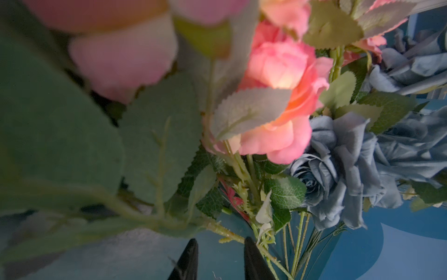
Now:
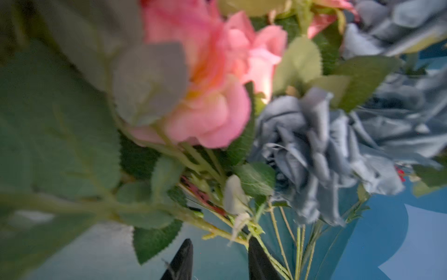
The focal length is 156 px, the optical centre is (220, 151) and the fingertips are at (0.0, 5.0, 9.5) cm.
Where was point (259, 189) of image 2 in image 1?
[290, 202]
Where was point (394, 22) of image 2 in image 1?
[411, 70]
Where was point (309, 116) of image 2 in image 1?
[341, 135]
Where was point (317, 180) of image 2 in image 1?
[346, 189]
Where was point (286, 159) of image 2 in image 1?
[319, 169]
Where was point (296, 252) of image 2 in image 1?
[294, 257]
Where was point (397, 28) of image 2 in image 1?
[412, 74]
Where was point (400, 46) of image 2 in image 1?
[413, 88]
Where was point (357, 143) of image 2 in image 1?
[374, 161]
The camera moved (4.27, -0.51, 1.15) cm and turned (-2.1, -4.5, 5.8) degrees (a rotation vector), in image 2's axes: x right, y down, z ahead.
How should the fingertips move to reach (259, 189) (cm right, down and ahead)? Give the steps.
In image 1: (290, 202)
Lens distortion: small
With the camera's turn undone = (290, 202) rotated by (2.1, 4.5, -5.8) degrees = (309, 190)
Disparity in x = 309 − 259 = 50 px
Pixels from centre = 309 − 220 = 89 px
Depth = (focal length × move right − pixels from centre × move ahead) / disparity = (156 × 4.27 − 89 × 1.15) / 50 = (666.12 − 102.35) / 50 = 563.77 / 50 = 11.3 cm
Right of the camera ≈ 2.8 cm
Down from the camera ≈ 2.6 cm
From the fingertips = (right, down, depth) − fingertips = (2.8, 2.6, 11.3) − (0.0, 5.0, 9.5) = (2.8, -2.4, 1.8) cm
If I closed now, would that point be between the fingertips? no
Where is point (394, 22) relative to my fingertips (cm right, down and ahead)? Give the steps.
In image 1: (411, 70)
Lens distortion: small
With the camera's turn undone = (411, 70) rotated by (2.1, 4.5, -5.8) degrees = (439, 31)
Disparity in x = 439 − 394 = 45 px
Pixels from centre = 439 − 220 = 219 px
Depth = (focal length × move right − pixels from centre × move ahead) / disparity = (156 × 4.27 − 219 × 1.15) / 45 = (666.12 − 251.85) / 45 = 414.27 / 45 = 9.2 cm
Right of the camera ≈ 10.2 cm
Down from the camera ≈ -7.1 cm
From the fingertips = (right, down, depth) − fingertips = (10.2, -7.1, 9.2) − (0.0, 5.0, 9.5) = (10.2, -12.1, -0.3) cm
If I closed now, would that point be between the fingertips? no
